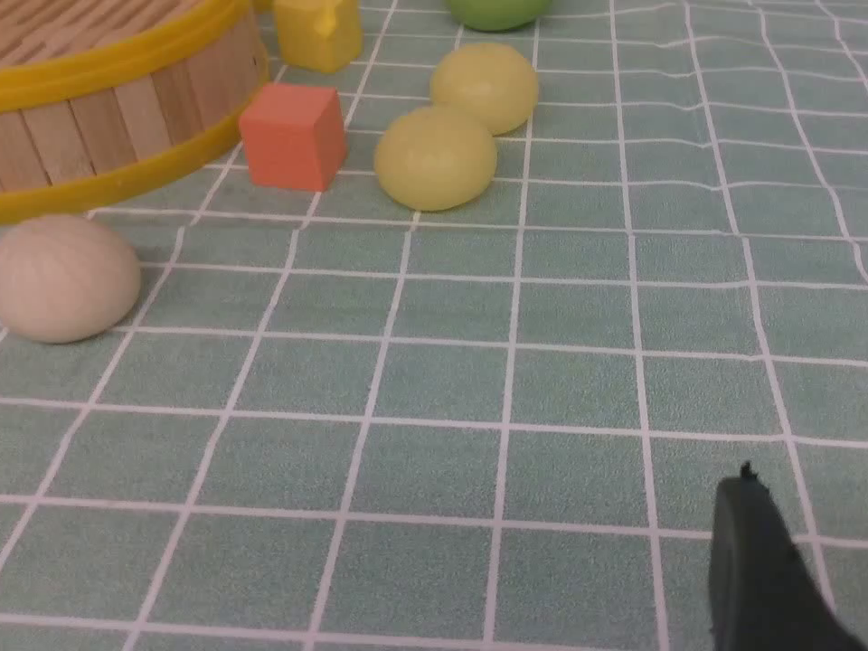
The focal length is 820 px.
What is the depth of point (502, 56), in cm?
43.0
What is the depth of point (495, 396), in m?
0.30
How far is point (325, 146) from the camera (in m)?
0.40
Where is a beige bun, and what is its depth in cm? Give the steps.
Pixel: (61, 278)
Edges: (48, 216), (74, 341)
Size in pixels = sqrt((74 - 48)**2 + (341 - 216)**2) = 128 px
Real size ~ 4.9 cm
Distance = focal length * real size / size in pixels = 820 * 4.9 / 128 = 31.4 cm
